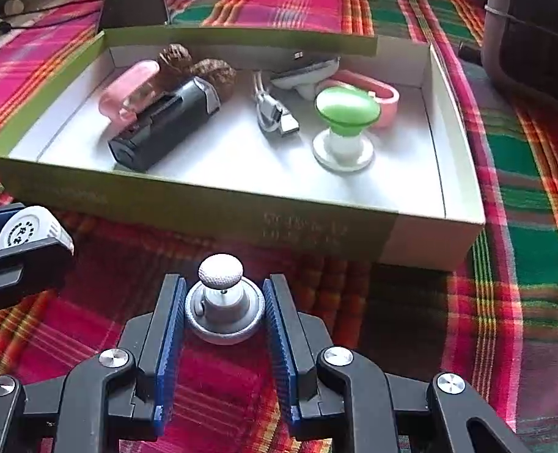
Operator: Quick one: depth of the surface at (313,115), in millimeters?
Robot: Roughly 219 mm.
Operator: what depth is the surface at (488,386) at
Report lengths in millimeters.
Robot: Roughly 126 mm.
Operator: The surface at (124,54) or the surface at (340,191), farther from camera?
Robot: The surface at (124,54).
Operator: Check if the surface at (387,4) is closer to camera than the surface at (3,267). Answer yes or no.
Robot: No.
Operator: Distance from the surface at (313,115) to the surface at (340,191), in millimeters?
Robot: Roughly 60 mm.
Operator: Looking at this photo, what's the depth of the surface at (153,317), in millimeters?
Robot: Roughly 95 mm.
